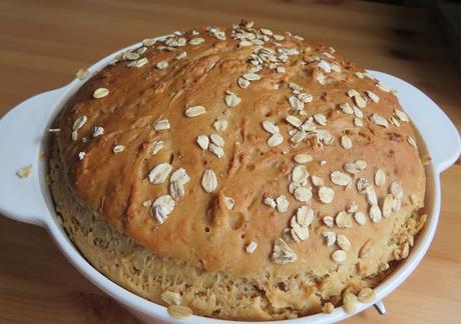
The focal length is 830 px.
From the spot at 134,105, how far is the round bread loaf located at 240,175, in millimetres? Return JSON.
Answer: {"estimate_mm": 82}
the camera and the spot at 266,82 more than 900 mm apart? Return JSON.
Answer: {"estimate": false}
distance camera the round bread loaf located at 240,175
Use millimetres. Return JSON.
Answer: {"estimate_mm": 454}
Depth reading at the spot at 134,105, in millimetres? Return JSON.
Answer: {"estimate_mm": 488}
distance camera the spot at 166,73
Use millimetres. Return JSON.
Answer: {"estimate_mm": 510}
